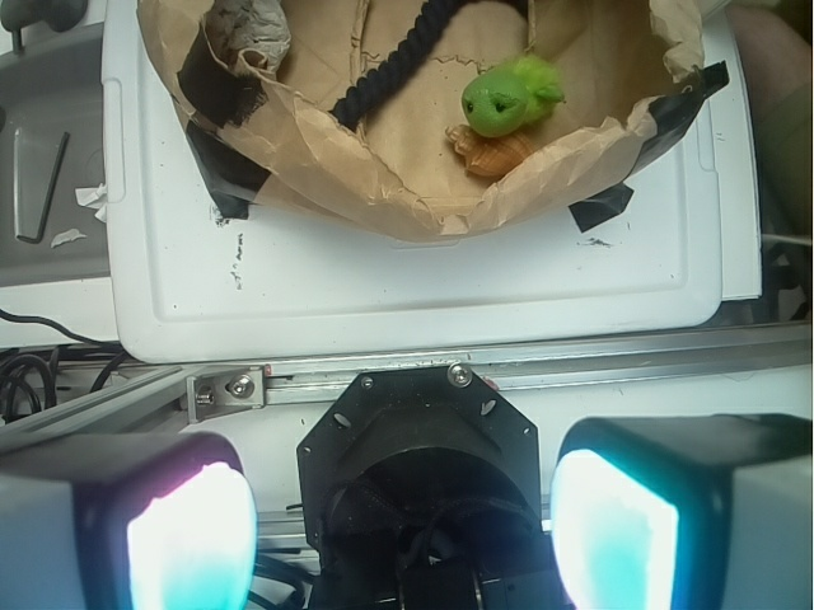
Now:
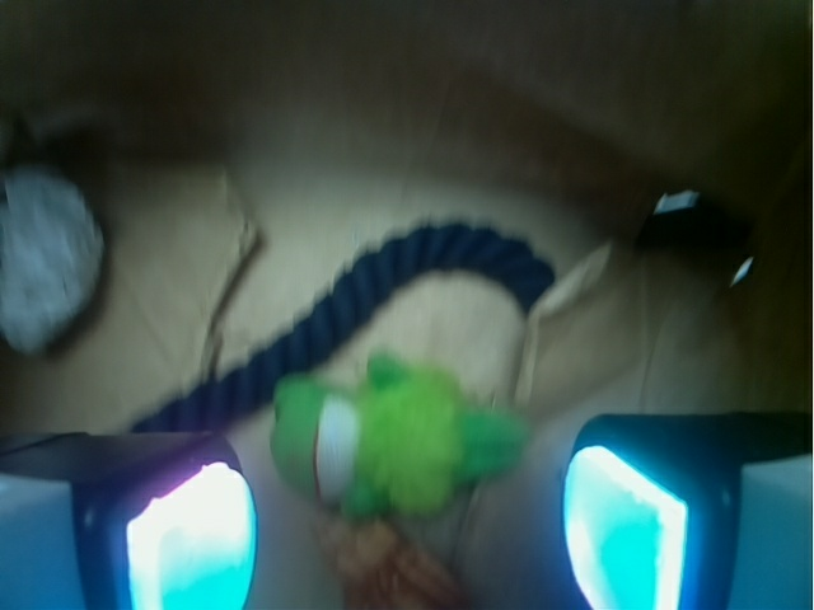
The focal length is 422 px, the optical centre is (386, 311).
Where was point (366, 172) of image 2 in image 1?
out of view
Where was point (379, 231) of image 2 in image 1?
out of view
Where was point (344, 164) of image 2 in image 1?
out of view
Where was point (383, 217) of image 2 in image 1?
out of view
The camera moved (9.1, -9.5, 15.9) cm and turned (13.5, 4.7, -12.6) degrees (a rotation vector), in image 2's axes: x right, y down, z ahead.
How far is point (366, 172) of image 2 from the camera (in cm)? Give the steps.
Same point in image 1: out of view, so can't triangulate
Estimated depth ≈ 15.6 cm
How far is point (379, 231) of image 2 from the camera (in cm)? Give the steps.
Same point in image 1: out of view, so can't triangulate
Estimated depth ≈ 15.8 cm
